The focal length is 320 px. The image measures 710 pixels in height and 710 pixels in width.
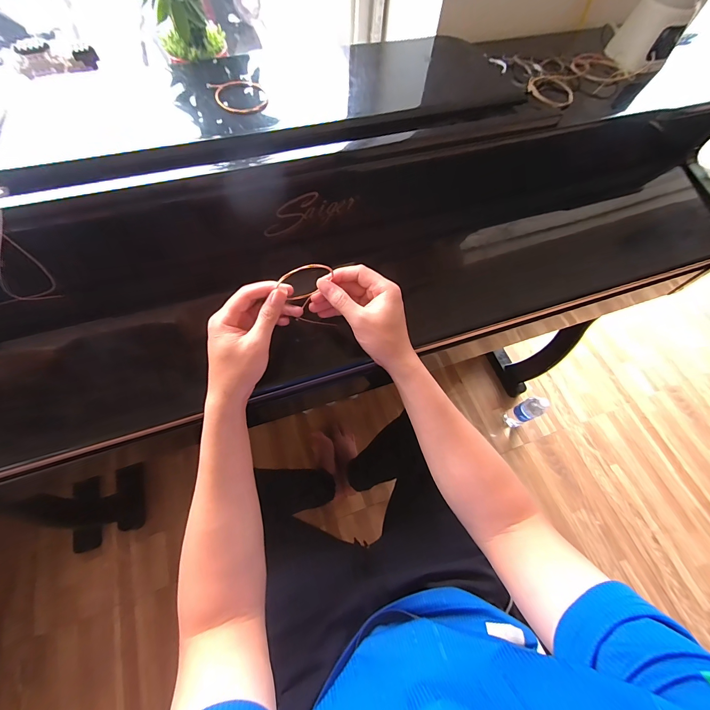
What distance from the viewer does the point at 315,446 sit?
1.059 meters

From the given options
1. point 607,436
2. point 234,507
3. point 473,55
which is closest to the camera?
point 234,507

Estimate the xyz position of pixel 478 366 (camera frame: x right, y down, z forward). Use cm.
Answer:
(48.4, 4.5, 124.9)

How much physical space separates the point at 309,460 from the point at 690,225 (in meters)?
1.111

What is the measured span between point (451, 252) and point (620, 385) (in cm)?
82.0

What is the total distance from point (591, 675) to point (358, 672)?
0.706ft

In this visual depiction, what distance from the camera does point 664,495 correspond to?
1067 mm

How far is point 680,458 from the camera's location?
1.113m

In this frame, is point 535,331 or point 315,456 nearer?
point 315,456

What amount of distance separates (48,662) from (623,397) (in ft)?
6.554

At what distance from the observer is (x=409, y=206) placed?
1.228m

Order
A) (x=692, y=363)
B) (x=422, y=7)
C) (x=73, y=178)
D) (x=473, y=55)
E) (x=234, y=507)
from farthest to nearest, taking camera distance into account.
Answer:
(x=692, y=363), (x=422, y=7), (x=473, y=55), (x=73, y=178), (x=234, y=507)

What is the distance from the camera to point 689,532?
3.373 ft

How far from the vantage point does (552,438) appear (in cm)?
113.8

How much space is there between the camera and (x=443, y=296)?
1350mm

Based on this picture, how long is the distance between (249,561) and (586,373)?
4.476 feet

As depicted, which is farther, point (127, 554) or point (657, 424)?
point (657, 424)

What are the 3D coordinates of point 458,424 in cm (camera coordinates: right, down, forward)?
(12.1, 8.1, 37.4)

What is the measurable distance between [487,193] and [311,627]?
1.166m

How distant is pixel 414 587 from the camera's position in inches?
17.41

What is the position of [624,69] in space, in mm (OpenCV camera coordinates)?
(402, -426, 477)

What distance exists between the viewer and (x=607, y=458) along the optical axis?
3.658 feet
